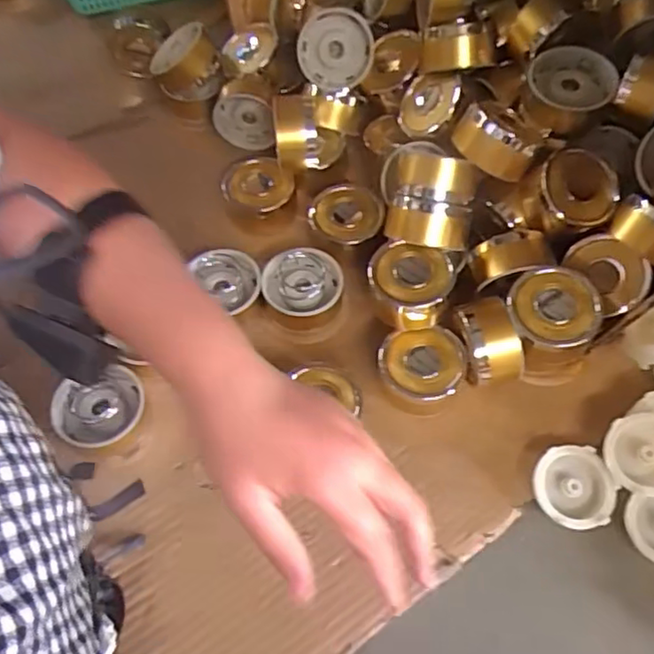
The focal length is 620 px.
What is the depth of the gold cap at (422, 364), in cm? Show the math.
Edge pixels: (377, 363), (467, 363)
Real size ≈ 7.1 cm
Size in pixels = 467 - 377 = 90 px
Depth = focal length * real size / size in pixels = 620 * 7.1 / 90 = 48.9 cm
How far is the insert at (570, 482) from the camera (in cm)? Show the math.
Edge pixels: (532, 486), (619, 486)
Real size ≈ 6.4 cm
Size in pixels = 619 - 532 = 87 px
Depth = focal length * real size / size in pixels = 620 * 6.4 / 87 = 45.6 cm
